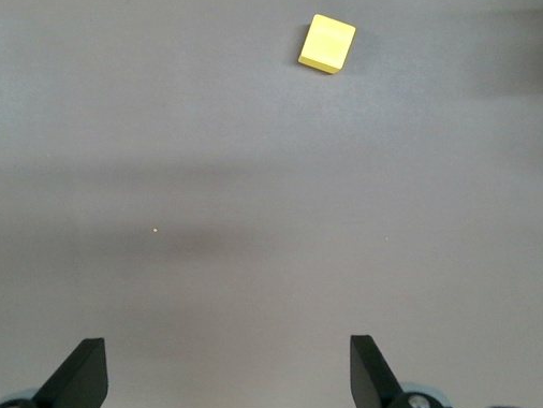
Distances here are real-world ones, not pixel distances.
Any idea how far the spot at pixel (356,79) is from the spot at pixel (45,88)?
About 40.6 cm apart.

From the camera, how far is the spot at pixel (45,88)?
I'd estimate 52.8 cm.

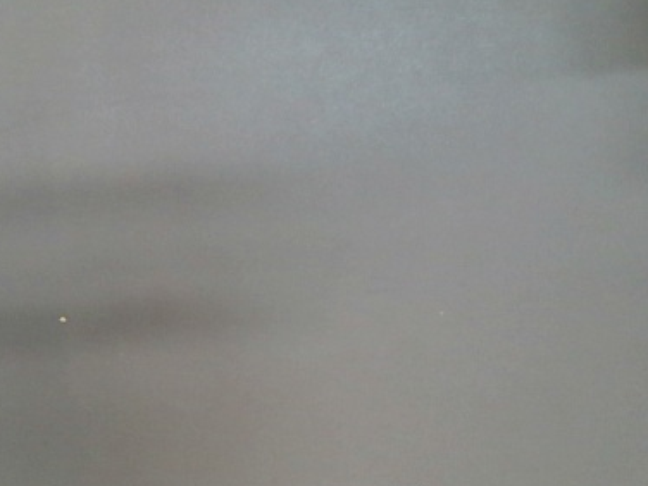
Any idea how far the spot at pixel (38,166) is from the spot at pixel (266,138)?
About 18.3 cm apart.

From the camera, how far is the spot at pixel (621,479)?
I'd estimate 61.3 cm.

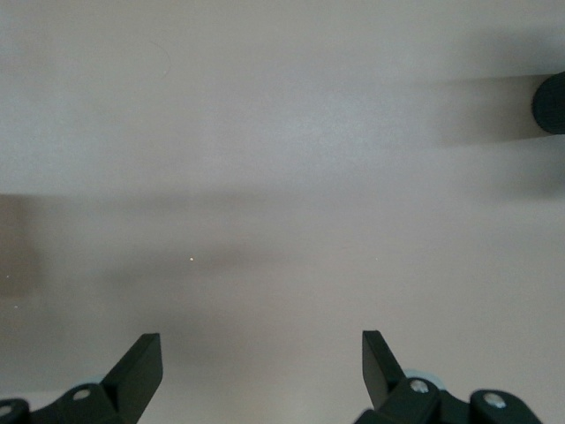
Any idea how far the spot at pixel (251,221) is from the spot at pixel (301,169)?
About 12.0 cm apart.

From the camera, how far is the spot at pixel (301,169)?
I'd estimate 56.1 cm.

